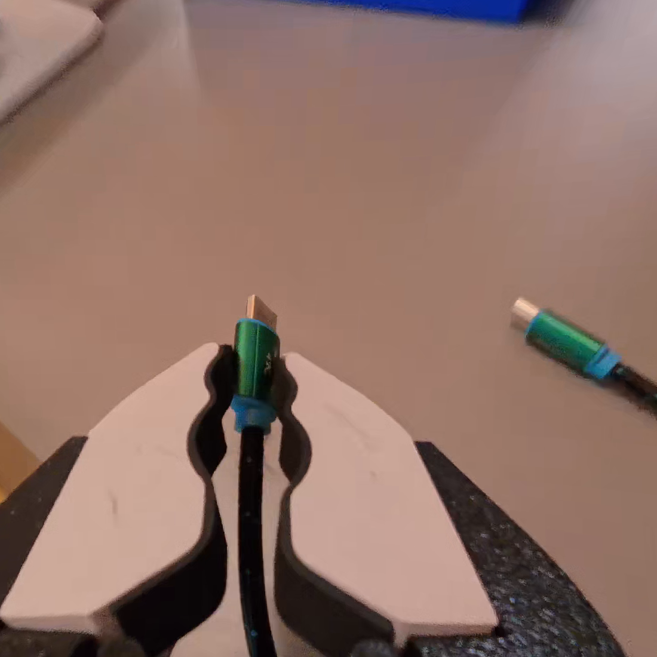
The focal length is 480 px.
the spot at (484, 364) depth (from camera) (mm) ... 218
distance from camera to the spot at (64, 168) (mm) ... 317
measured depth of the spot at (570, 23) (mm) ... 331
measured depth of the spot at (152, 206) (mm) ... 289
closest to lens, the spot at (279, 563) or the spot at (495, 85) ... spot at (279, 563)
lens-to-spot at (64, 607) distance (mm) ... 54
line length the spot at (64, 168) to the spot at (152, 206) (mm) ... 84
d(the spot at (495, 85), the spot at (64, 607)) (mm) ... 330
